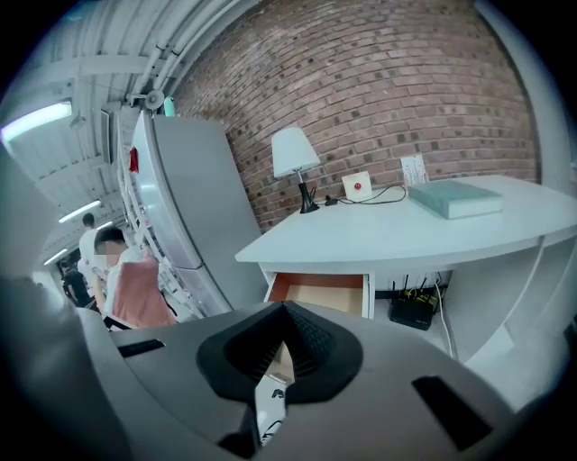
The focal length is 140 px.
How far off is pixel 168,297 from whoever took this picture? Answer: about 153.4 cm
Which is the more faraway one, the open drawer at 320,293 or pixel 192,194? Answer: pixel 192,194
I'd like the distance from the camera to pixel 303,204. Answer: about 59.7 cm
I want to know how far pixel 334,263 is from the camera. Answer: about 28.7 cm
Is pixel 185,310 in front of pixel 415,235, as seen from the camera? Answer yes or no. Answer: no
